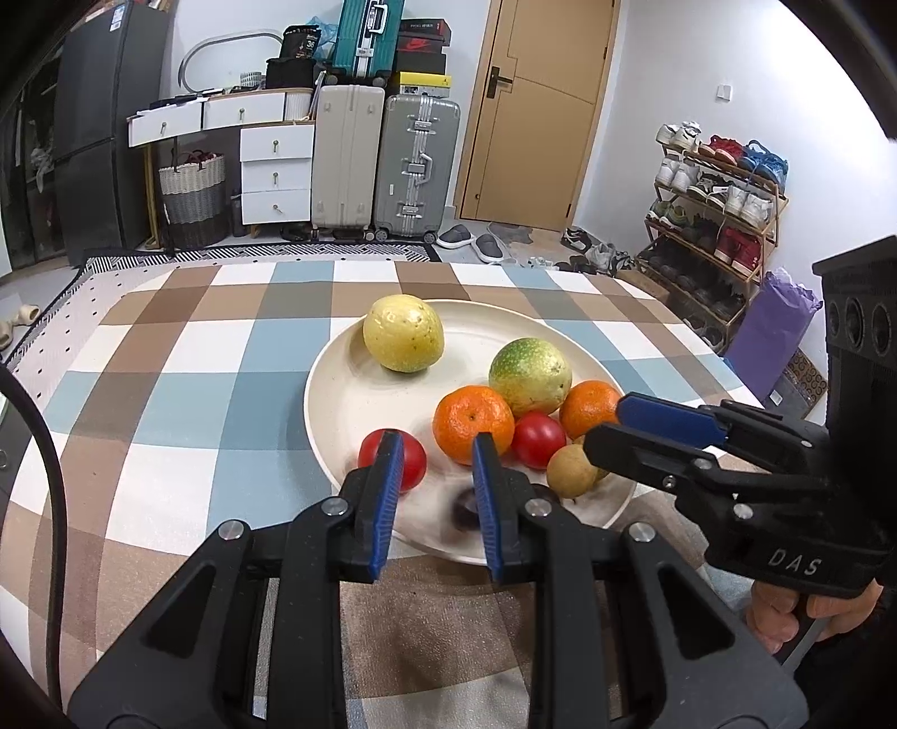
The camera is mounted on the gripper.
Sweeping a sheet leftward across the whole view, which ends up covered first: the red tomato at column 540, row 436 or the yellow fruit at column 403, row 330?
the red tomato

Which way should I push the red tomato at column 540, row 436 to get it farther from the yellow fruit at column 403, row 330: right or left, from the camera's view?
right

